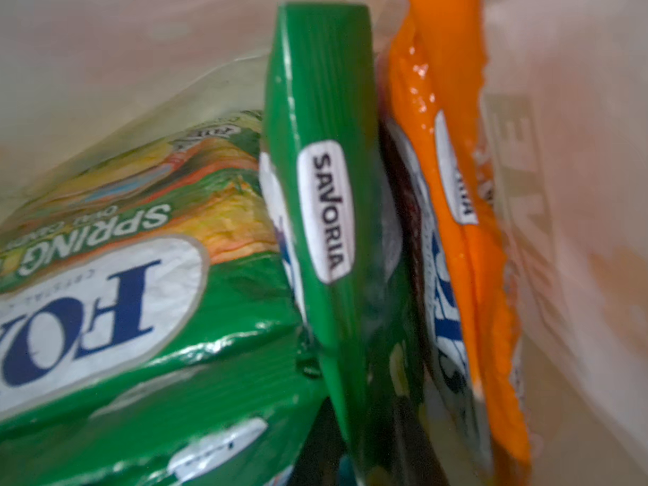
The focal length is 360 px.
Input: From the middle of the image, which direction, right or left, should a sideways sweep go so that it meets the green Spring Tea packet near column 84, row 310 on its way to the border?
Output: left
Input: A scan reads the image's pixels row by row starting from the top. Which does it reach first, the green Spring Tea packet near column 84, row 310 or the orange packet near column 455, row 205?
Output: the orange packet
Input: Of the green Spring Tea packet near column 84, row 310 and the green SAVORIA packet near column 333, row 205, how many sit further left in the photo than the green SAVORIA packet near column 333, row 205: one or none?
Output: one
